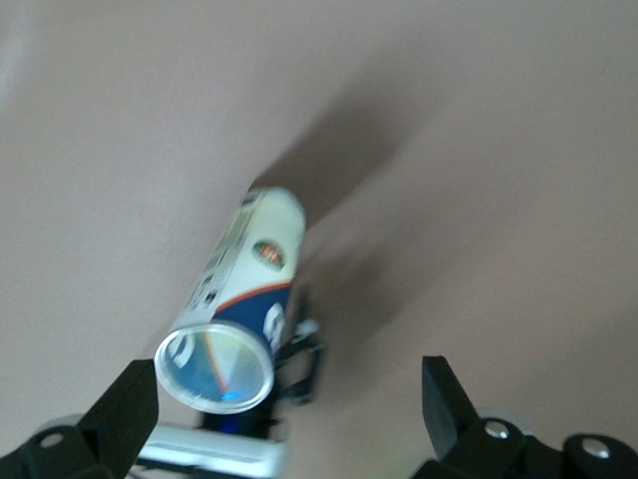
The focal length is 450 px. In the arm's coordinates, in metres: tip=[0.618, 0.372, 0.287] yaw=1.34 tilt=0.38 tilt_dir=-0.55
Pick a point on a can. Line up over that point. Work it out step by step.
Can: at (236, 293)
Where the gripper would land: (343, 123)
Offset right in the picture ~ -0.059 m
Offset up in the picture ~ -0.064 m
Picture right, in the arm's axes = (cos(yaw), sin(yaw)) = (cos(1.34), sin(1.34)) = (0.229, 0.973)
Picture up, in the arm's axes = (-sin(yaw), cos(yaw)) = (-0.973, 0.229)
Move = offset right * picture right + offset up * picture up = -0.059 * (0.229, 0.973) + (-0.064) * (-0.973, 0.229) = (0.049, -0.072) m
Goal = tip + move = (0.618, 0.372) + (0.049, -0.072) = (0.667, 0.300) m
Distance to move = sqrt(0.049**2 + (-0.072)**2) = 0.087 m
Lined up already (within 0.02 m)? 0.087 >= 0.02, so no
